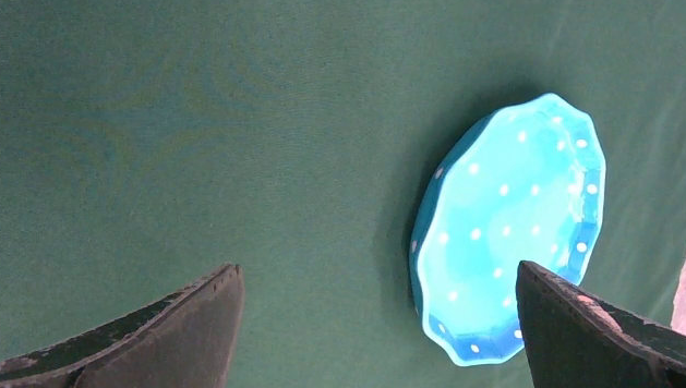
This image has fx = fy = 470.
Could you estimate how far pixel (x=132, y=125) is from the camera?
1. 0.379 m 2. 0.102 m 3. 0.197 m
3.
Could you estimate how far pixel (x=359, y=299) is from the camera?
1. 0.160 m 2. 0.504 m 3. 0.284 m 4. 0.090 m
3.
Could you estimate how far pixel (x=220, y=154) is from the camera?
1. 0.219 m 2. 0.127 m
1.
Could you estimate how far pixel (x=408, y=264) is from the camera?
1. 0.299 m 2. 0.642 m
1.
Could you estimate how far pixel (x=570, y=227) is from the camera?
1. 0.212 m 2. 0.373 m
2.
